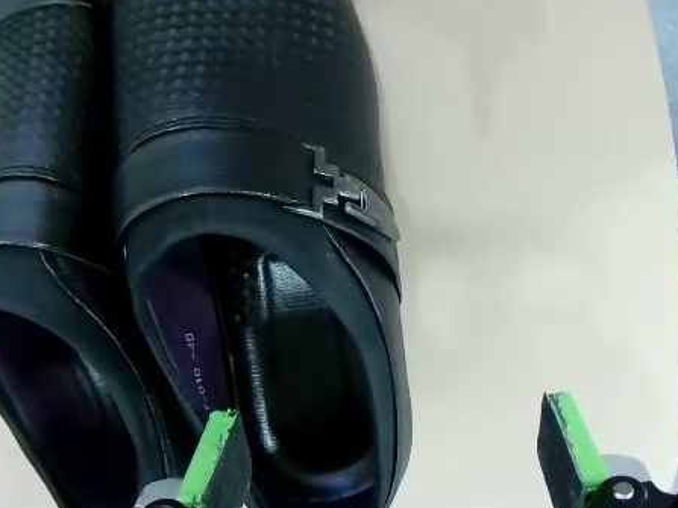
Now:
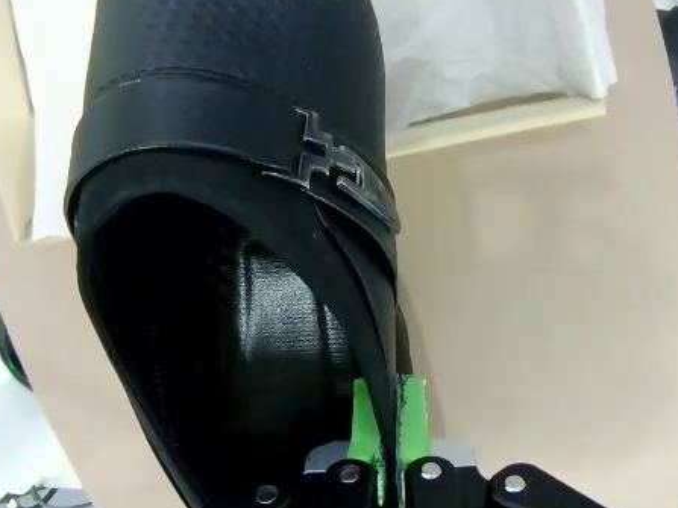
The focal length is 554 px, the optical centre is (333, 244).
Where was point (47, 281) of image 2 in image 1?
out of view
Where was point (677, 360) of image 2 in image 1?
[609, 103]
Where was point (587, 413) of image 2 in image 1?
[448, 215]
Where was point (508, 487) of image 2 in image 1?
on the gripper
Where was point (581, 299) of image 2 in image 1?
out of view
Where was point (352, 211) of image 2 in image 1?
on the gripper
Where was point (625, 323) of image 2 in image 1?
[495, 25]
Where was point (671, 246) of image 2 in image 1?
out of view
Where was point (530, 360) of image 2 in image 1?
hidden
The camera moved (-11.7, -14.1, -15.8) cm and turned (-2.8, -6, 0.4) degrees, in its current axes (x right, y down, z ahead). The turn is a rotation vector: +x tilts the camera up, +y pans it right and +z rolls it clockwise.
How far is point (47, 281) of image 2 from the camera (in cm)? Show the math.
Match in image 1: out of view, so can't triangulate
Depth: about 41.5 cm
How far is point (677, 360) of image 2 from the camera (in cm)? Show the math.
Match in image 1: (609, 103)
Lens distortion: too large to triangulate
Depth: about 32.5 cm
